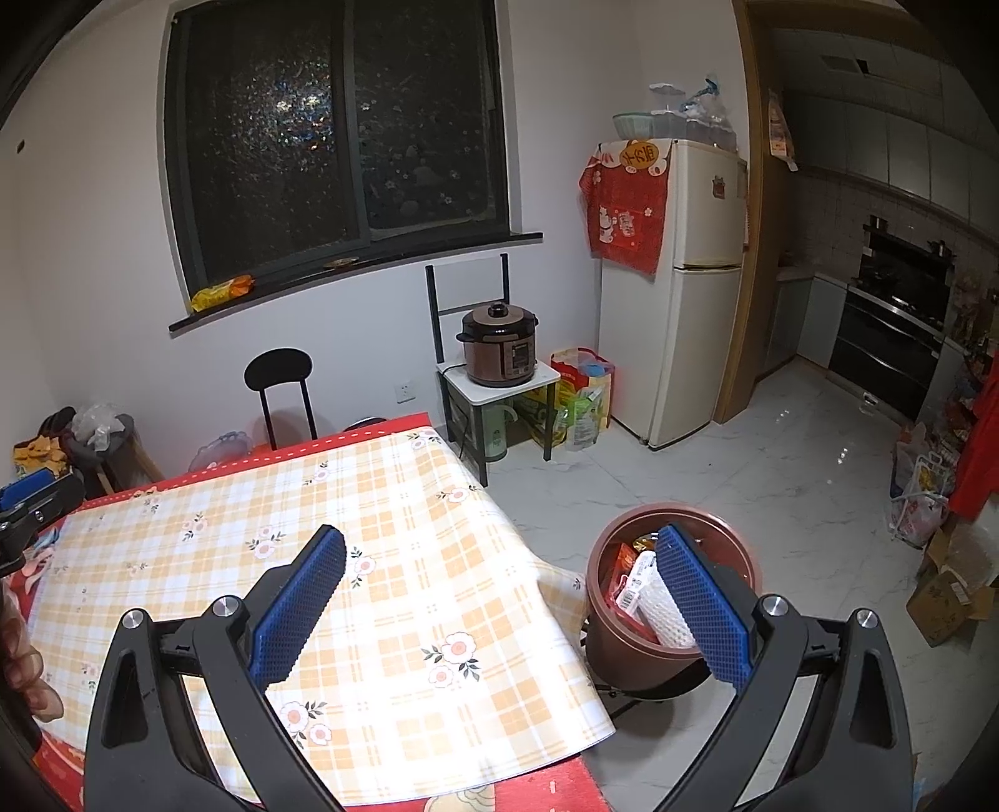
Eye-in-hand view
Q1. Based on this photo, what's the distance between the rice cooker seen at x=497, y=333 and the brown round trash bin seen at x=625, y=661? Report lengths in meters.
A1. 1.090m

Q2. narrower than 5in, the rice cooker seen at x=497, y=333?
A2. no

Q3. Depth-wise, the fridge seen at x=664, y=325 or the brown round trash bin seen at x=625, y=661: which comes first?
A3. the brown round trash bin

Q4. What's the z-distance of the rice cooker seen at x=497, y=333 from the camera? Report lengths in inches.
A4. 51.5in

